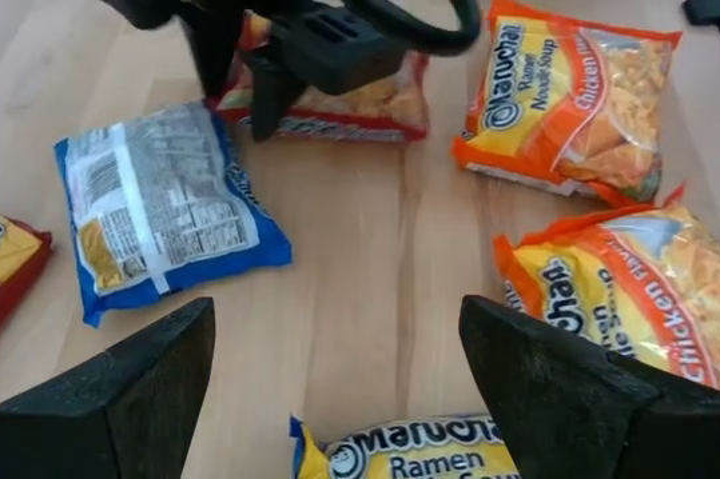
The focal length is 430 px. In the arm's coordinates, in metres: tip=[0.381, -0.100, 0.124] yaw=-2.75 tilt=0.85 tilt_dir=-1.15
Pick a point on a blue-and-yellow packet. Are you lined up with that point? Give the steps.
Blue-and-yellow packet: pixel (412, 452)
Going straight down, the gripper lands at: (330, 400)
Error right in the picture ≈ 0.032 m
Error up in the picture ≈ -0.025 m
Picture right, in the arm's axes = (cos(yaw), sin(yaw)) = (cos(-2.75), sin(-2.75)) = (-0.924, -0.382)
Picture up, in the arm's axes = (-sin(yaw), cos(yaw)) = (0.382, -0.924)
Move = error right · picture right + error up · picture up = 0.032 · (-0.924, -0.382) + (-0.025) · (0.382, -0.924) = (-0.039, 0.011) m
Goal = tip + move = (0.381, -0.100) + (-0.039, 0.011) = (0.342, -0.089) m
Distance to move = √((-0.039)² + 0.011²) = 0.041 m
Lined up (within 0.02 m)? 0.041 ≥ 0.02, so no
